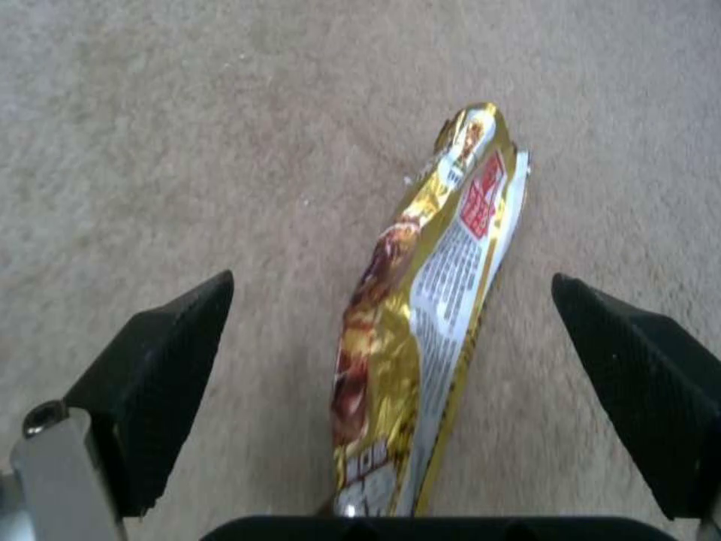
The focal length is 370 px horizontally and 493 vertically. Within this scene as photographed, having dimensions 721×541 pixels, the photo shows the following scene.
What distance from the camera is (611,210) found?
0.208 metres

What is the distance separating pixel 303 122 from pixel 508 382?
0.492 ft

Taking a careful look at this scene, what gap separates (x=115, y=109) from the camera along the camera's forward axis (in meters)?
0.202

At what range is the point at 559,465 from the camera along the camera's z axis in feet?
0.506

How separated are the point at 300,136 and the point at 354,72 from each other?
53mm

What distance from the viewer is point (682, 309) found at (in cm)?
18.9

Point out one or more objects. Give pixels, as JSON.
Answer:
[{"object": "gold-yellow snack wrapper", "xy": [421, 323]}]

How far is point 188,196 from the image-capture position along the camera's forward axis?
186 millimetres

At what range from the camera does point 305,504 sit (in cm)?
14.2

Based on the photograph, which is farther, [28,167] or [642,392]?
[28,167]

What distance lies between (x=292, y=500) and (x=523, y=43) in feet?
0.858

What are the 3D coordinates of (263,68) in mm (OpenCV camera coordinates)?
(-59, -93, 224)

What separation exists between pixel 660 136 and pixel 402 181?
0.177 m

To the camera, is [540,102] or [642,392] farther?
[540,102]

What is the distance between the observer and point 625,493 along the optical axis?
0.153 meters

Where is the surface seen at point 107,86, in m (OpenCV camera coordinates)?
(-0.145, -0.079, 0.208)

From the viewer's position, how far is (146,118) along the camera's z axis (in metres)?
0.202
